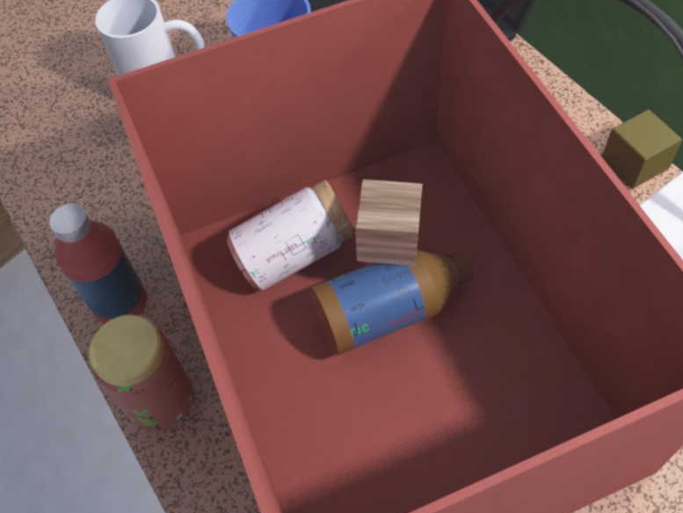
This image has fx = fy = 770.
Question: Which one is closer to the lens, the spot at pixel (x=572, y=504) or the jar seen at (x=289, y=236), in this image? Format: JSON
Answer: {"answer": "spot at pixel (x=572, y=504)"}

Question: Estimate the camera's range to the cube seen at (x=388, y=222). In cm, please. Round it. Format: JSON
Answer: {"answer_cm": 64}

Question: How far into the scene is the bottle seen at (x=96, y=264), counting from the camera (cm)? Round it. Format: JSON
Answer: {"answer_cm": 65}

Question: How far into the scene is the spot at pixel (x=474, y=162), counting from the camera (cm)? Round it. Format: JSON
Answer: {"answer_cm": 75}

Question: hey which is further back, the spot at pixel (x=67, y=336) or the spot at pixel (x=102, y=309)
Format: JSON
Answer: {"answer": "spot at pixel (x=67, y=336)"}

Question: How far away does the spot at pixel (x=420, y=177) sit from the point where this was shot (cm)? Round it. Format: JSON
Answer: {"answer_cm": 81}

